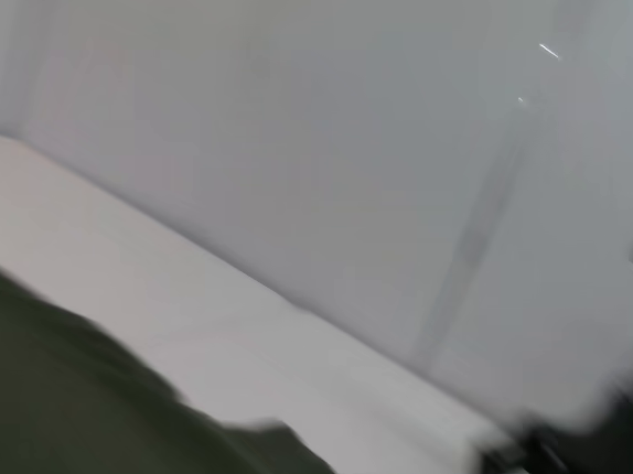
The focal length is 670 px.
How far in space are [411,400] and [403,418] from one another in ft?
0.191

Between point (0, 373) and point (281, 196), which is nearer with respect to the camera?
point (0, 373)

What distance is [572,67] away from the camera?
775 millimetres

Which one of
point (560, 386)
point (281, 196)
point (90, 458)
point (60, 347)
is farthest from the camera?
point (281, 196)

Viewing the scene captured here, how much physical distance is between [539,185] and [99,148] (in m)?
0.647

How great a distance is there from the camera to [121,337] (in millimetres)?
602

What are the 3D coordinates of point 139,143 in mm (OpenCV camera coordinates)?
(-266, -140, 1010)

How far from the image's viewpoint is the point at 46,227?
779mm

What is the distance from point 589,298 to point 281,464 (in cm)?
43.7

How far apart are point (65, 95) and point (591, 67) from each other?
2.471 feet

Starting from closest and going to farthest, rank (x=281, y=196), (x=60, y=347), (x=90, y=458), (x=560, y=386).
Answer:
(x=90, y=458) → (x=60, y=347) → (x=560, y=386) → (x=281, y=196)

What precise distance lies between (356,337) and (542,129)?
345mm

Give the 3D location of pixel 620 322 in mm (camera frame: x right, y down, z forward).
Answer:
(336, 95, 755)

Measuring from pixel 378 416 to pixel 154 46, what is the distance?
0.629 metres

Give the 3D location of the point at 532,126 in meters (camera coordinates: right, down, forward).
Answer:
(0.250, -0.129, 0.793)

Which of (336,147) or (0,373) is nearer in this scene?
(0,373)

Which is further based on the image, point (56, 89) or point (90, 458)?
point (56, 89)

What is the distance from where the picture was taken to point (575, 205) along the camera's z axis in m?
0.772

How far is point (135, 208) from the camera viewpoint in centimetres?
101.3

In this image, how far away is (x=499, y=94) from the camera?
0.811m

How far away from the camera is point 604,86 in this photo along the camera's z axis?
758mm

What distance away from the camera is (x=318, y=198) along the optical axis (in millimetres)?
908

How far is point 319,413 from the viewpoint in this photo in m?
0.632
